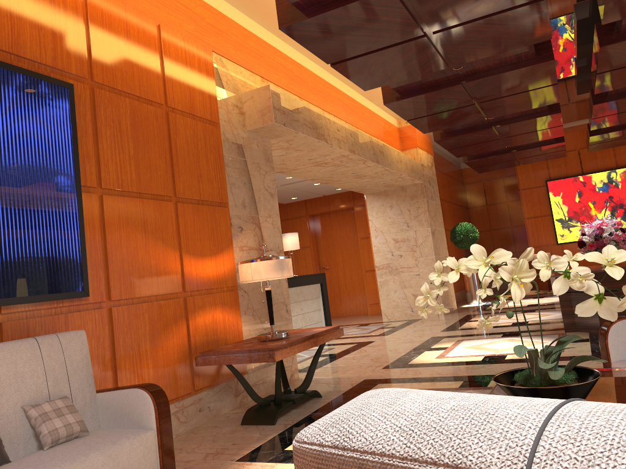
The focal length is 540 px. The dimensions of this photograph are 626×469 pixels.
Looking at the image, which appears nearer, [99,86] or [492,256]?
[492,256]

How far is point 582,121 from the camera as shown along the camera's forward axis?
13.9 metres

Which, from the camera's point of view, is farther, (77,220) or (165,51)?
(165,51)

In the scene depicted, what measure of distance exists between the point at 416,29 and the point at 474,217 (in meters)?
13.1

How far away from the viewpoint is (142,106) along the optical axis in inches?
173

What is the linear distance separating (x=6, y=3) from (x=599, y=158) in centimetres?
1414

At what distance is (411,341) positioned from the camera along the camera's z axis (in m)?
7.72

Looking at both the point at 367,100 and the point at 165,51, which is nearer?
the point at 165,51

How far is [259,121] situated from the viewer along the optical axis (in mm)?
5800

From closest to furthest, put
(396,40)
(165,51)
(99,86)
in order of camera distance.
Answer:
1. (99,86)
2. (165,51)
3. (396,40)

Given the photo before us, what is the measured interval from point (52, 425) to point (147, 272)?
5.11 feet

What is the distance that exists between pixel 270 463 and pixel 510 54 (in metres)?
5.29

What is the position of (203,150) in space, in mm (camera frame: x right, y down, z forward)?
(-1018, -579, 5025)

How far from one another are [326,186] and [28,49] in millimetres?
8170

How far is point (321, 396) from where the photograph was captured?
4858 mm

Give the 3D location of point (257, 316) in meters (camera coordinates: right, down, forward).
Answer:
(-0.56, 1.04, 5.46)

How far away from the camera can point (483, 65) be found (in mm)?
6626

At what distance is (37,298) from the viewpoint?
10.5 feet

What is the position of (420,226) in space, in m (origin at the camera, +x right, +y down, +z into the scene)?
(2.22, 0.29, 11.21)

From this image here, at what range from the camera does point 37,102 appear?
3430mm

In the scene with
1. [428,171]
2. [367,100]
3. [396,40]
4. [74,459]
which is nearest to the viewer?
[74,459]

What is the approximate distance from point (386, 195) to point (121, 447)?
367 inches

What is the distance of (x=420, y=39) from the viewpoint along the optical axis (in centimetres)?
540
